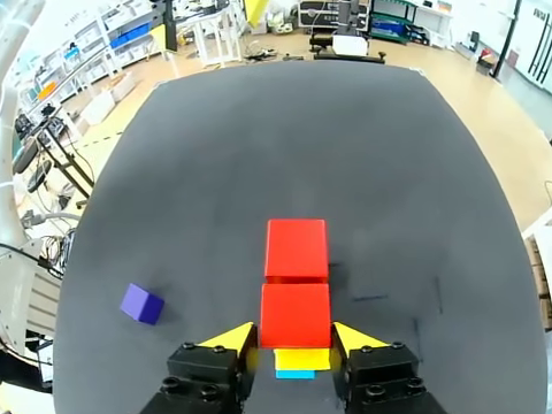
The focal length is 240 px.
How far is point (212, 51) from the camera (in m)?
2.102
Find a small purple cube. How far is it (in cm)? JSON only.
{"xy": [145, 306], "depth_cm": 18.9}
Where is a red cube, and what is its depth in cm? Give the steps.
Location: (296, 309)
Edge pixels: (261, 315), (329, 315)
Apparent size = 329 - 261 = 68 px
Physical size ≈ 2.8 cm
Distance = focal length × physical size / apparent size = 240 × 2.8 / 68 = 9.9 cm
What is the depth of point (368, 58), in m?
1.769
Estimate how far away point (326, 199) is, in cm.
27.3
